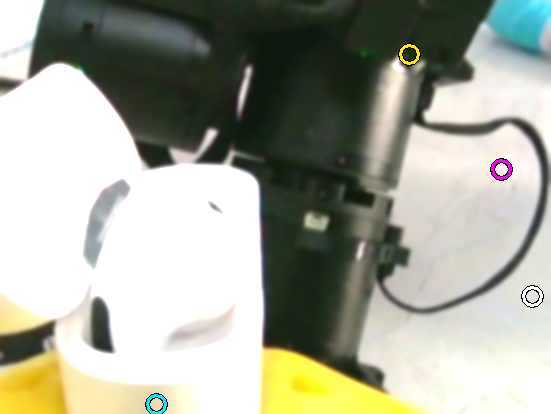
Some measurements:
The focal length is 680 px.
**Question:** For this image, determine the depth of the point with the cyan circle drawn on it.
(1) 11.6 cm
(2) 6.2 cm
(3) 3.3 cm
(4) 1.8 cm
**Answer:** 2

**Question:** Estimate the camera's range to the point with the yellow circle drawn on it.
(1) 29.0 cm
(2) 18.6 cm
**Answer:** 2

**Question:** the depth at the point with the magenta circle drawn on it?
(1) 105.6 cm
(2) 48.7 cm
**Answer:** 2

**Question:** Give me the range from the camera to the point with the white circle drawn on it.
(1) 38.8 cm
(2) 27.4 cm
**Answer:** 1

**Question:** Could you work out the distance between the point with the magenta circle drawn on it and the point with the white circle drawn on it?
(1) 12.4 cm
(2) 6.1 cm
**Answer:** 1

